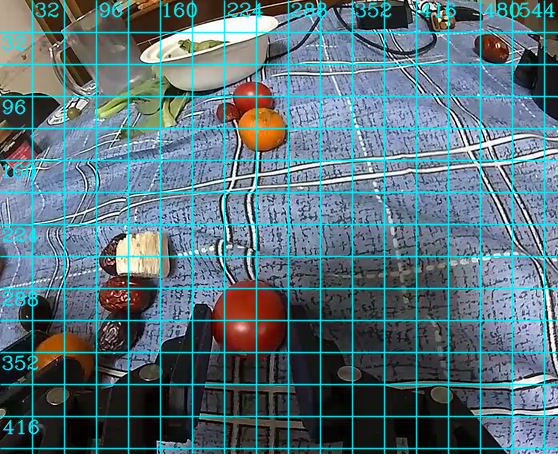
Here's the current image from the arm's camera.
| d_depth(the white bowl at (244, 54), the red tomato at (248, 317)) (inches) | 6.1 |
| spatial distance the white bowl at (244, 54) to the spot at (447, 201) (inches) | 8.8 |
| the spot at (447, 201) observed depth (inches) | 5.9 |
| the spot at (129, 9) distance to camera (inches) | 30.7 |
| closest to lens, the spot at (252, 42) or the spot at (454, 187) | spot at (454, 187) |
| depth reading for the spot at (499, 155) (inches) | 6.2 |
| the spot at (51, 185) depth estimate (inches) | 10.2 |
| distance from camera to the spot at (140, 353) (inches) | 5.4 |
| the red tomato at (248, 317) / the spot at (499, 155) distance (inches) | 6.9 |
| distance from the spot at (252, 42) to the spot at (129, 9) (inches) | 35.8 |
